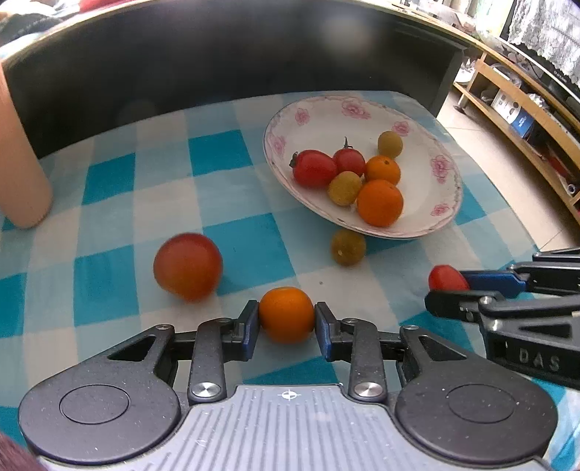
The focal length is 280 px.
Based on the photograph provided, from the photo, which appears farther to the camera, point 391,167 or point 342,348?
point 391,167

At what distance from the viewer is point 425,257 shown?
0.211m

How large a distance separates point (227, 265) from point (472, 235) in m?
0.230

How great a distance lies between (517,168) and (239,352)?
54.12 inches

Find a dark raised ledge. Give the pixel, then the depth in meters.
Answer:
(234, 52), 0.239 meters

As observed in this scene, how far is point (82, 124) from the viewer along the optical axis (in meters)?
0.229

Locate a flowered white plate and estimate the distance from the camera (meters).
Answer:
(426, 144), 0.256 meters

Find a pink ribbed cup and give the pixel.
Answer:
[17,169]

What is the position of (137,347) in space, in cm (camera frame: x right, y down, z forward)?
(-5.5, 4.0, 8.2)

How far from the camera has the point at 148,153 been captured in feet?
0.800

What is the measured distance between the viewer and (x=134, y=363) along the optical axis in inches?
2.60

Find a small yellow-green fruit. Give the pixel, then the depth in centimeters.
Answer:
(347,247), 18.8 centimeters

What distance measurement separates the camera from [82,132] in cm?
23.6

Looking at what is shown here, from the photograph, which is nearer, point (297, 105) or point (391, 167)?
point (391, 167)

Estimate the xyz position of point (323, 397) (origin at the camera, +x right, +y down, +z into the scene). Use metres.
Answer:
(0.008, 0.040, 0.059)

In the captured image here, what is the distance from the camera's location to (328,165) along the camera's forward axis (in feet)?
0.692

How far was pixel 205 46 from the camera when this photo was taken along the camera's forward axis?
22.1cm

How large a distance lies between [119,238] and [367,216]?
0.195 metres

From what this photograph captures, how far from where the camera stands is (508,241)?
233mm

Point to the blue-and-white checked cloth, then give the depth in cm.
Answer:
[117, 225], 19.5 cm

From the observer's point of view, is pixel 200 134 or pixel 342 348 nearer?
pixel 342 348

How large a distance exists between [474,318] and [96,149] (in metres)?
0.364

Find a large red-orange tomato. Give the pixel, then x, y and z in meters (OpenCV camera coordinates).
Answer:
(187, 266), at (-0.058, 0.017, 0.149)
